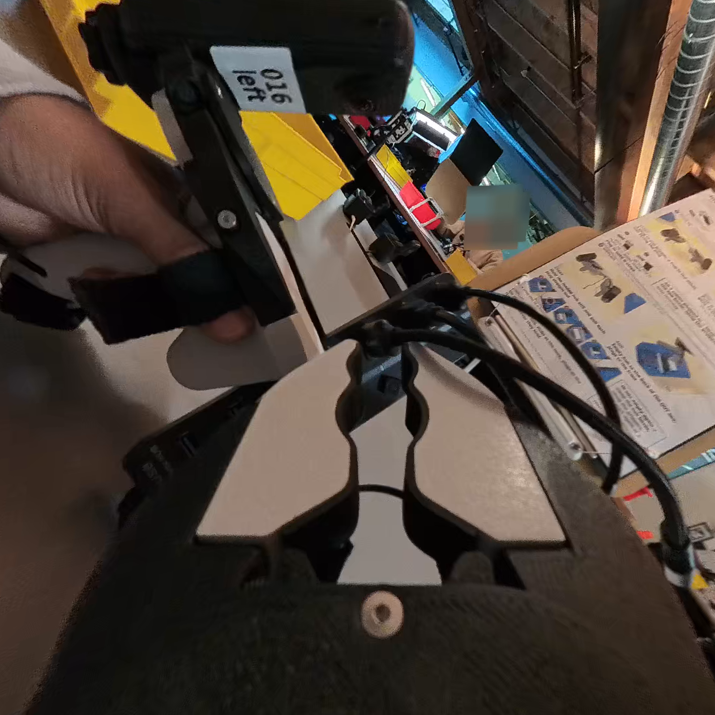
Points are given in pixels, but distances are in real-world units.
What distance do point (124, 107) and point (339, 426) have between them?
14.69 inches

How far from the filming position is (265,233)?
0.144 meters

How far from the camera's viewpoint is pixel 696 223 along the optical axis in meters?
0.515

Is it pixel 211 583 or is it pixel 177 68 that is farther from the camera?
pixel 177 68

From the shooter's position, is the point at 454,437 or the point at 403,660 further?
the point at 454,437

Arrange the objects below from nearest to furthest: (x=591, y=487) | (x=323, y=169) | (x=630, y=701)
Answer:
1. (x=630, y=701)
2. (x=591, y=487)
3. (x=323, y=169)

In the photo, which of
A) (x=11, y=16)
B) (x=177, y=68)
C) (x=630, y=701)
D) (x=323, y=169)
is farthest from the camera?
(x=323, y=169)

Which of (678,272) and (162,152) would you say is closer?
(162,152)

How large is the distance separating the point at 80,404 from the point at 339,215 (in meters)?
0.685

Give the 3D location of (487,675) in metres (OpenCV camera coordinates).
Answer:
(0.016, 0.040, 0.043)

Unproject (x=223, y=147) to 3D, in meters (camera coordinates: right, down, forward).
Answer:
(-0.045, -0.072, 0.130)

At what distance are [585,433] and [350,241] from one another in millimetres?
536

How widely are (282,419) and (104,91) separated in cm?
36.0

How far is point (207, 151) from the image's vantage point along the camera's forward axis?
12.7 cm

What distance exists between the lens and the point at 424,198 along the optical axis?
2273mm

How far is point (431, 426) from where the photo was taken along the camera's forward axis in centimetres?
8.8

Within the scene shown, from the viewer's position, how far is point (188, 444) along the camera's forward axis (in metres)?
0.157

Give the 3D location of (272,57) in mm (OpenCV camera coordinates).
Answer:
(-32, -117, 146)

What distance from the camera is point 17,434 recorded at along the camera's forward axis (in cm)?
15.9

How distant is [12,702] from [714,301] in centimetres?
70.9

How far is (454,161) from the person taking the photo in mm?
2072

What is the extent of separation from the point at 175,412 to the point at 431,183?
7.600 feet

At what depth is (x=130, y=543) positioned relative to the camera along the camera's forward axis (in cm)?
6.5
